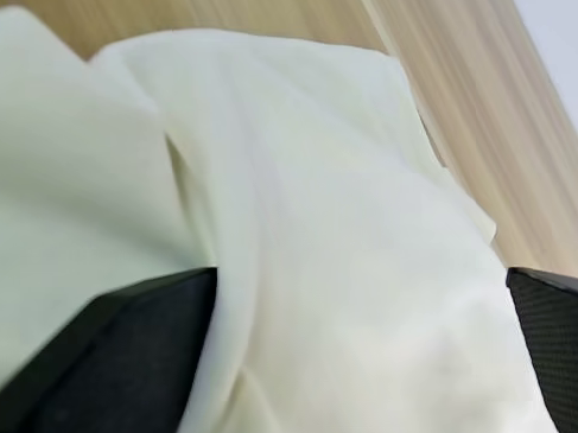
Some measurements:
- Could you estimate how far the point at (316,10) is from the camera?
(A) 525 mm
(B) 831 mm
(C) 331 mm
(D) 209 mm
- (D)
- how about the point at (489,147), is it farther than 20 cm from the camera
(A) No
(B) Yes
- (B)
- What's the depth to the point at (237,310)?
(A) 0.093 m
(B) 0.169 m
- (A)
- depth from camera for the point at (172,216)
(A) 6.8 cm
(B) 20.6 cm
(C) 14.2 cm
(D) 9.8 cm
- (D)
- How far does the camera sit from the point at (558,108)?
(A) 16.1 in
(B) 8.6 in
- (A)
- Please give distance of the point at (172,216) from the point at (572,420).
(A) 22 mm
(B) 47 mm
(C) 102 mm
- (C)
